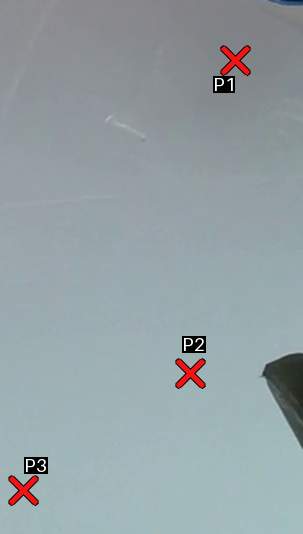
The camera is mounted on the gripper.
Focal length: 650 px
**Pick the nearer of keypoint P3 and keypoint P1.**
Keypoint P1.

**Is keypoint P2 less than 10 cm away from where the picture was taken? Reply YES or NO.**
NO.

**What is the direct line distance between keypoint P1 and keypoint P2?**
About 11.0 cm.

